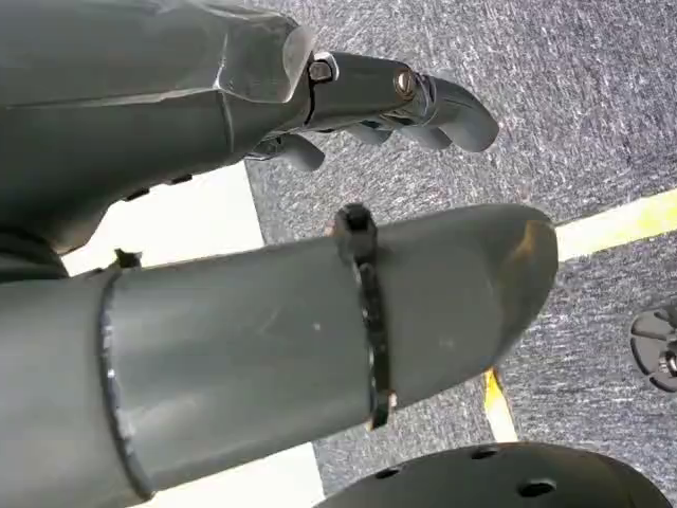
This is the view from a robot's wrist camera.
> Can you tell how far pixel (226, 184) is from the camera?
107cm
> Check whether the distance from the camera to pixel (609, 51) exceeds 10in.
yes
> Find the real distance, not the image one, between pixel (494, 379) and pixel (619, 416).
17cm
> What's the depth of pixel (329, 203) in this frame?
88cm
